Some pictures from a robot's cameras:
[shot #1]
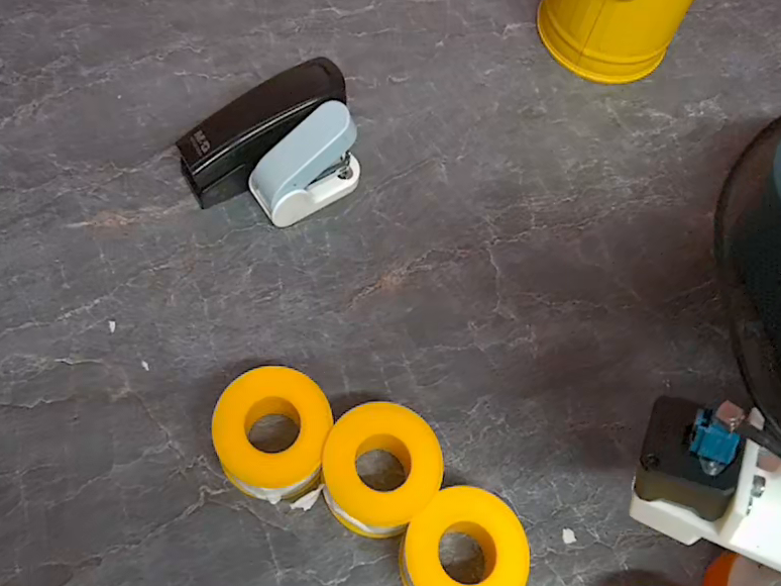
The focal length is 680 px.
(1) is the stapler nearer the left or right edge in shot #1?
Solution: left
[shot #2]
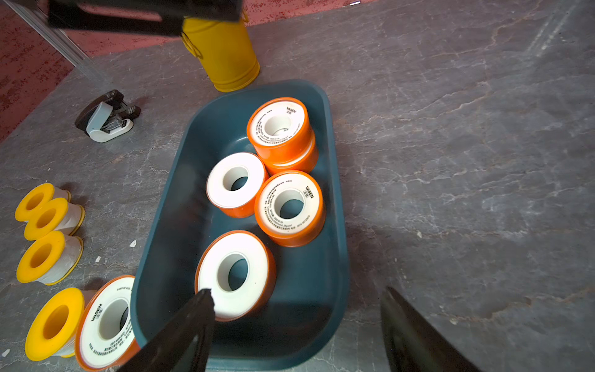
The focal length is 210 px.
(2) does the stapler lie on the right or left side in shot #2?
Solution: left
